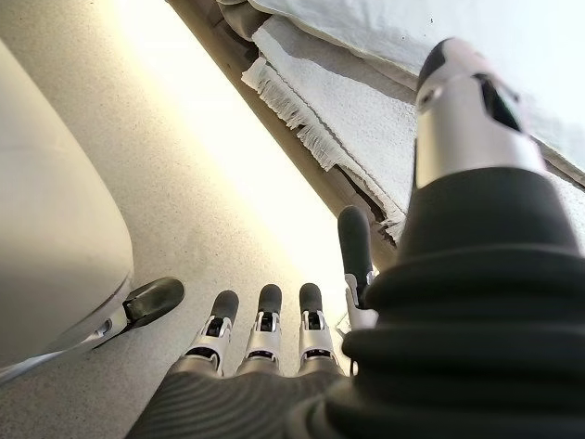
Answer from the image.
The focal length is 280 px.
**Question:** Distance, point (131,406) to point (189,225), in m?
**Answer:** 0.342 m

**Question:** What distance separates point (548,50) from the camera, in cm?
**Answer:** 42.4 cm

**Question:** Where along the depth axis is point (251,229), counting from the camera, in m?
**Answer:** 0.651 m

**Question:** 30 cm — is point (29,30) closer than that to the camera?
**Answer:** no

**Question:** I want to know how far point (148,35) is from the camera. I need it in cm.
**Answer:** 67.4 cm

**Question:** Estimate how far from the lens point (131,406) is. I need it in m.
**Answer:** 0.502 m

